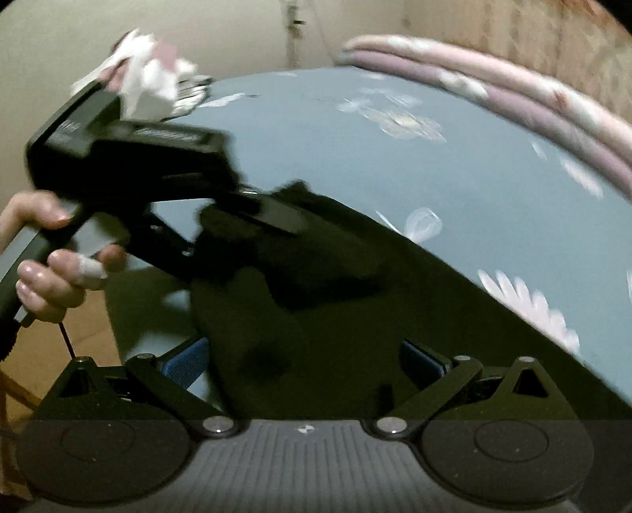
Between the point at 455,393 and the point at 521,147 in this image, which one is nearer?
the point at 455,393

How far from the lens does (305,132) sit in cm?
44.9

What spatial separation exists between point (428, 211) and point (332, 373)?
0.702 feet

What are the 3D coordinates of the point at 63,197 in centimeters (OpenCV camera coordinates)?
(-15.2, -4.6, 13.3)

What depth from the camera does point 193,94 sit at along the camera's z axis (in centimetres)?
61.1

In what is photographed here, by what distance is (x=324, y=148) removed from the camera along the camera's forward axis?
1.321 feet

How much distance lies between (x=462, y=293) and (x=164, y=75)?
708 millimetres

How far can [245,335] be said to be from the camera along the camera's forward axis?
180mm

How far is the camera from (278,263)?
8.22 inches

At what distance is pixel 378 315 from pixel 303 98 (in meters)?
0.613

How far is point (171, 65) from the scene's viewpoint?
20.56 inches

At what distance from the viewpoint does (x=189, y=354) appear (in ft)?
0.361

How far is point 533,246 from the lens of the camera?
0.268 meters

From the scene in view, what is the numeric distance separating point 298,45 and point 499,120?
1339 mm

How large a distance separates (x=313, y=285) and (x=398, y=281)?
2.57 inches

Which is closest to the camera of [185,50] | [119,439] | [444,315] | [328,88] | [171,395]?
[119,439]

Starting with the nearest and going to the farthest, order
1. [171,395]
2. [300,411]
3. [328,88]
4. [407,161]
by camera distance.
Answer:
[171,395] < [300,411] < [407,161] < [328,88]

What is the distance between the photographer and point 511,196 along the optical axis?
33.9cm

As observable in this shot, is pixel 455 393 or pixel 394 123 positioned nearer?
pixel 455 393

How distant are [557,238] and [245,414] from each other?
405 mm

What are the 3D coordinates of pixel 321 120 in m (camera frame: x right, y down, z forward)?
(0.028, -0.278, 0.492)

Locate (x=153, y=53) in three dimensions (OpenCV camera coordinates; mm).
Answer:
(-357, -513, 474)

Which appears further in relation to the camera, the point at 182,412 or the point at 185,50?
the point at 185,50
